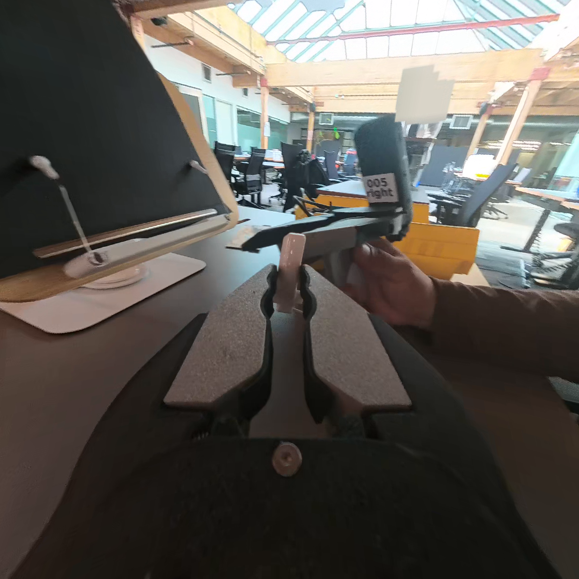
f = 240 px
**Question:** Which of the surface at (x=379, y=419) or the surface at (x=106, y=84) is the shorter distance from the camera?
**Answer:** The surface at (x=379, y=419)

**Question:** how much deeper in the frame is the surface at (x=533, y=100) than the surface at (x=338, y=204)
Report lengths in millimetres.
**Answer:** 4344 millimeters

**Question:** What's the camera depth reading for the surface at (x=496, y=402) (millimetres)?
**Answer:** 216 millimeters

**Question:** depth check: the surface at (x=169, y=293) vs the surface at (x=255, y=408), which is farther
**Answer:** The surface at (x=169, y=293)

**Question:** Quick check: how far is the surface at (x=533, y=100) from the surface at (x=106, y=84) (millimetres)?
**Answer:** 7782 millimeters

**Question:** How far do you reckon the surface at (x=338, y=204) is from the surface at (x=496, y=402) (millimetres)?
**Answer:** 454 millimeters

